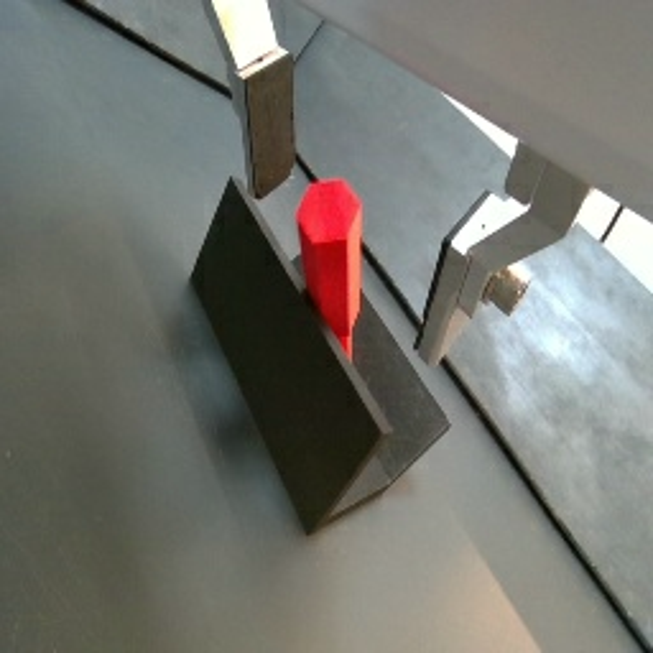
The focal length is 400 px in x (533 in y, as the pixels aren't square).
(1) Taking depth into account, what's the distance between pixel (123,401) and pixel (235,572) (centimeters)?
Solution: The direct distance between pixel (123,401) and pixel (235,572) works out to 6.1 centimetres.
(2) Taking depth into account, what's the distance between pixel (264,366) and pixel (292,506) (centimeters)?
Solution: The direct distance between pixel (264,366) and pixel (292,506) works out to 4.6 centimetres.
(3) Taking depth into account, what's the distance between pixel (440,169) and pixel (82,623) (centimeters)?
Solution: The direct distance between pixel (440,169) and pixel (82,623) works out to 45.0 centimetres.
